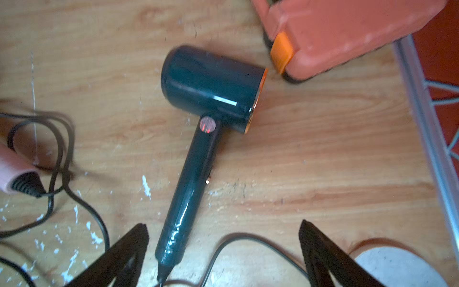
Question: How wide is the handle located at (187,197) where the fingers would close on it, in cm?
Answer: 3.0

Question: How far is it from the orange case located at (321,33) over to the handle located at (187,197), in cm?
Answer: 23.3

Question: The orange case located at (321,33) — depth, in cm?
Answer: 18.5

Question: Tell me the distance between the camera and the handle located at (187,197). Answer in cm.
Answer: 17.9

